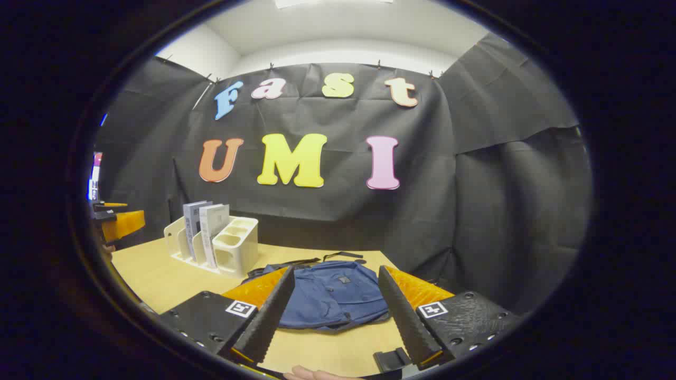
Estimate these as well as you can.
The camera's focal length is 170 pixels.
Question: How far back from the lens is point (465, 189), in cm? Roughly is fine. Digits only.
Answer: 66

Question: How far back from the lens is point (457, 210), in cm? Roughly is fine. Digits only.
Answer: 72

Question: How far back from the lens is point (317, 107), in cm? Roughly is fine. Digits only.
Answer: 85

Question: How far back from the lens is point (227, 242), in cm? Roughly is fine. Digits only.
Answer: 50

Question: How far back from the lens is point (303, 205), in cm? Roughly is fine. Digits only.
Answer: 83

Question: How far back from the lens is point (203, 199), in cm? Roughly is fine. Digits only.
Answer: 81

